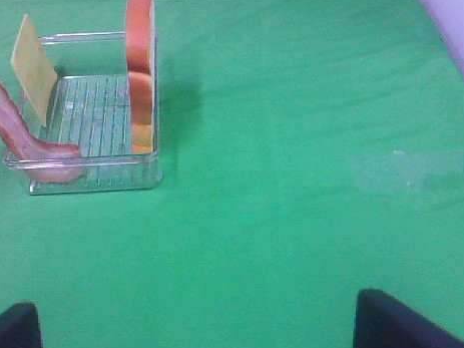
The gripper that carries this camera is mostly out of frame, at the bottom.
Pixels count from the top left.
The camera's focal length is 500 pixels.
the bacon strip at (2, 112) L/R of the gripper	left
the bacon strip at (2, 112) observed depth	42.6 cm
